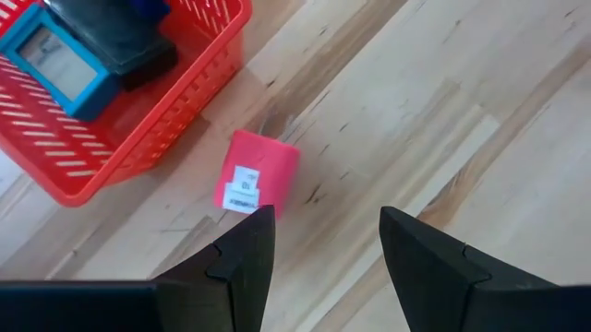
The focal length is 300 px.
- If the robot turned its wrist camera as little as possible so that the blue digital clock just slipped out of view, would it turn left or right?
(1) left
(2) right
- (2)
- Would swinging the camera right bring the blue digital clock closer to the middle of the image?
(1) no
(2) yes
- (1)
